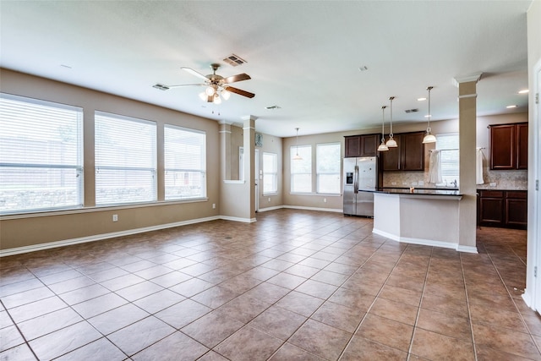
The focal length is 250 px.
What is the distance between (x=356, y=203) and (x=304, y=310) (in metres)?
5.66

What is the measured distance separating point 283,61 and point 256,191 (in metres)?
5.50

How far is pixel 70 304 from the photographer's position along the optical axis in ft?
7.65

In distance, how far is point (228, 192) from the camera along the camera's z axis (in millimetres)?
6914

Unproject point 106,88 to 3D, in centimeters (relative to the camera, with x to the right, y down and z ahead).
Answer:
(-293, -164, 447)

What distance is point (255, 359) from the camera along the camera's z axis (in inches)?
64.1

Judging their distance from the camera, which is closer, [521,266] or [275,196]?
[521,266]

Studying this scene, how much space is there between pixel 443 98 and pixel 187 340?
581 centimetres

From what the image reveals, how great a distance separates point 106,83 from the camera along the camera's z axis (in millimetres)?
4223

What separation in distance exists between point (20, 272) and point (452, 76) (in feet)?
21.5

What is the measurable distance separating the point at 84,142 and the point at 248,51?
11.3ft

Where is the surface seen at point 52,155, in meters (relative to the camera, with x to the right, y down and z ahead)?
(-3.58, -0.42, 4.12)

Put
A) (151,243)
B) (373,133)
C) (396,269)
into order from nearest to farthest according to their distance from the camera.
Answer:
(396,269) < (151,243) < (373,133)

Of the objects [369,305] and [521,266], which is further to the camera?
[521,266]

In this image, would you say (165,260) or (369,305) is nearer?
(369,305)

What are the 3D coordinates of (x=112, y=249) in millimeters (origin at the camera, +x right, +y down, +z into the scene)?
(-2560, 1125, 4070)

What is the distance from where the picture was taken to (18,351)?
5.61ft

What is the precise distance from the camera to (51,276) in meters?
2.99

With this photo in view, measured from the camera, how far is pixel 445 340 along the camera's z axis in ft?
6.00

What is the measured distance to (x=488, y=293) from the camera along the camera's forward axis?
255cm

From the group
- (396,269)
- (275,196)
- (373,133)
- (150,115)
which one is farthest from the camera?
(275,196)

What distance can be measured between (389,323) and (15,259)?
4850 millimetres

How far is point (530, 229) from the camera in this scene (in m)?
2.32
